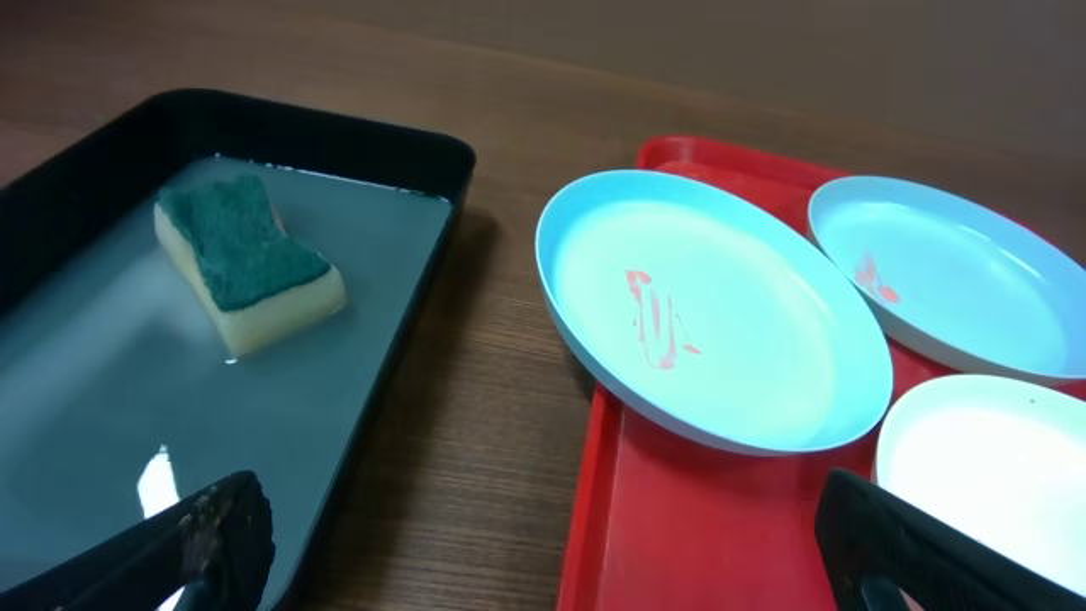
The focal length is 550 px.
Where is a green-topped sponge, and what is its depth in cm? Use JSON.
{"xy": [265, 282], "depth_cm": 23.2}
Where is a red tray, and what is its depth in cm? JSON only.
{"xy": [691, 528], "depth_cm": 21.1}
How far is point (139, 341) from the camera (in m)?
0.234
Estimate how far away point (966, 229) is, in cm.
39.3
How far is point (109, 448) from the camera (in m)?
0.200
